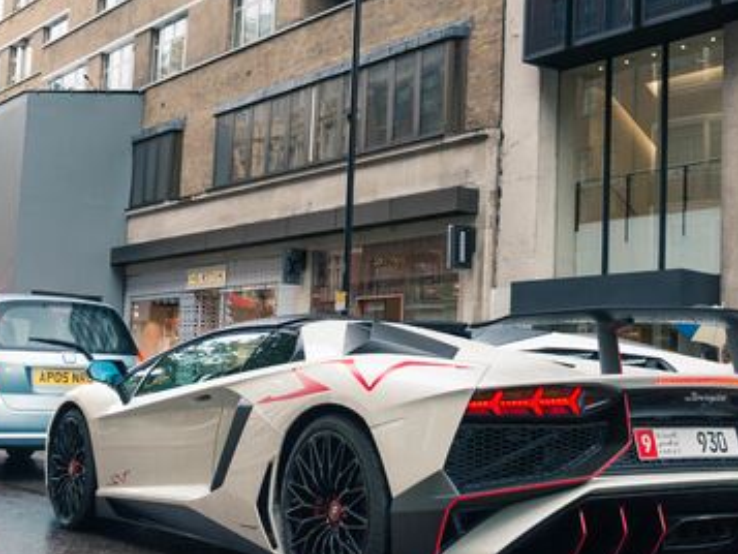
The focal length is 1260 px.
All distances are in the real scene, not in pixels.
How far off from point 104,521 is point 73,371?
10.3 ft

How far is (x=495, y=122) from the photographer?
70.8 ft

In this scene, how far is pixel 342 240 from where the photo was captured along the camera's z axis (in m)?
25.1

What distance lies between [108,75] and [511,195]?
18494 millimetres

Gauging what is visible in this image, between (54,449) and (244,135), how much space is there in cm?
2145

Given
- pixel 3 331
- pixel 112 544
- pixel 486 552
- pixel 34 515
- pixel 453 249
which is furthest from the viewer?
pixel 453 249

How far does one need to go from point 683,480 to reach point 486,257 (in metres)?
16.8

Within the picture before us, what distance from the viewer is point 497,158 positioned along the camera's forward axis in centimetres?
2148

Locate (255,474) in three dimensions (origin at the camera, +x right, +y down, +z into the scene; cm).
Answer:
(-49, 85, 544)

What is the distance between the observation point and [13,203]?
32339 mm

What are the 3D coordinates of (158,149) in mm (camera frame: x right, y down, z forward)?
(-5427, -3273, 32240)

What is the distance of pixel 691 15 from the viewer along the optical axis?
1780 centimetres

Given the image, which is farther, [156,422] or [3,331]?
[3,331]

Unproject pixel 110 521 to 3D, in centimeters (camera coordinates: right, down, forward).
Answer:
(-154, 146, 752)

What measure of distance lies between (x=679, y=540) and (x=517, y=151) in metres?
16.6

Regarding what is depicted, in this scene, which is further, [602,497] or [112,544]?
[112,544]

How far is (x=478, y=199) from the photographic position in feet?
70.9

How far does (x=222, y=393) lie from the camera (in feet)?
19.3

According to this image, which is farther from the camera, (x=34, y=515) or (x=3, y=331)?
(x=3, y=331)

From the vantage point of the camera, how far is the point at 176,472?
617cm

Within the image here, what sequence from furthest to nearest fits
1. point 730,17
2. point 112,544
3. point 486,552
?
point 730,17
point 112,544
point 486,552

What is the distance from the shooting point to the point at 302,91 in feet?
86.8

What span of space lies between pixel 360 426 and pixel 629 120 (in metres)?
15.7
